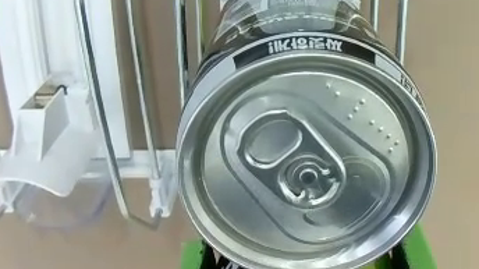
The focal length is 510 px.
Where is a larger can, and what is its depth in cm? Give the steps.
Position in the image: (307, 147)
Edge pixels: (192, 87), (430, 186)
Span in the image = sqrt((430 - 192)**2 + (186 - 87)**2) = 258 px
Real span ~ 5.4 cm
Depth = focal length * real span / span in the image = 510 * 5.4 / 258 = 10.7 cm
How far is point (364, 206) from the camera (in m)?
0.11
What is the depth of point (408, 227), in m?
0.10
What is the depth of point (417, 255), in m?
0.12
